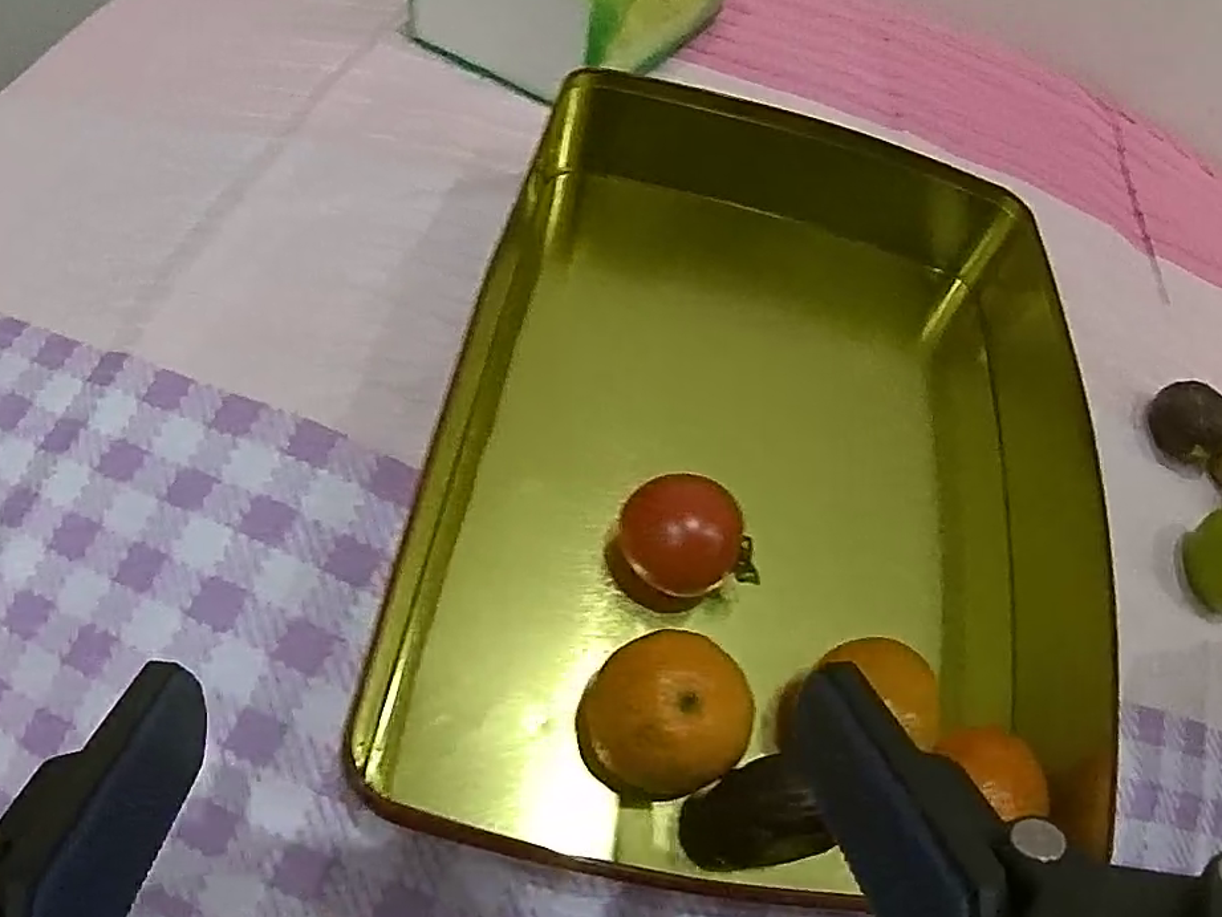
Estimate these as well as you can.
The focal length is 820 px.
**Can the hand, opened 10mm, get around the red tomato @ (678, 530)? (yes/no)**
no

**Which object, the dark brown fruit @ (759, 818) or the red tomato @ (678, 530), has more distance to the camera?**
the red tomato

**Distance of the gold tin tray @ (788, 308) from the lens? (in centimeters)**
approximately 26.6cm

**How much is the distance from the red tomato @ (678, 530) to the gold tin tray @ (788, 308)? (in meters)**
approximately 0.113m

